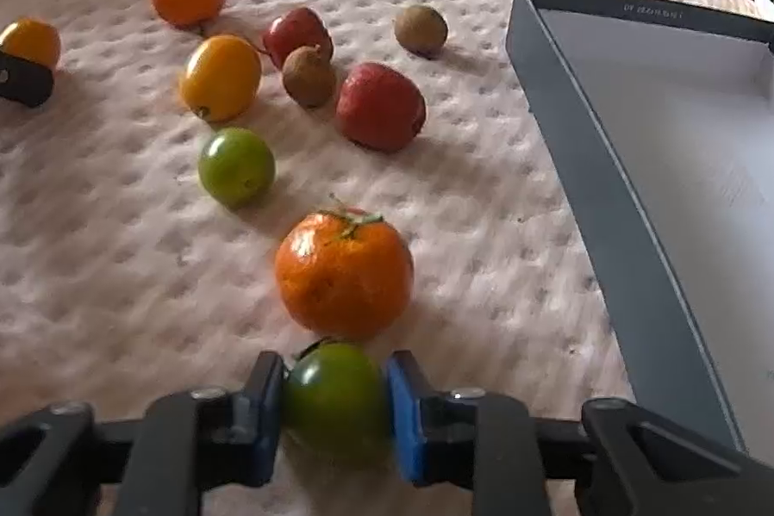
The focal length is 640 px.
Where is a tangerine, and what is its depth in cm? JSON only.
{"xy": [343, 273], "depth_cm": 17.1}
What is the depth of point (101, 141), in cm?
24.8
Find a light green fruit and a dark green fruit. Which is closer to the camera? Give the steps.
Light green fruit: pixel (236, 165), depth ≈ 21.6 cm
Dark green fruit: pixel (336, 399), depth ≈ 12.7 cm
Depths: 12.7 < 21.6
Closer: dark green fruit
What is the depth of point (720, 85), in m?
0.315
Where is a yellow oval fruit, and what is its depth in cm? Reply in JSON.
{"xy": [221, 77], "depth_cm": 25.0}
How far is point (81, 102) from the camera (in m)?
0.270
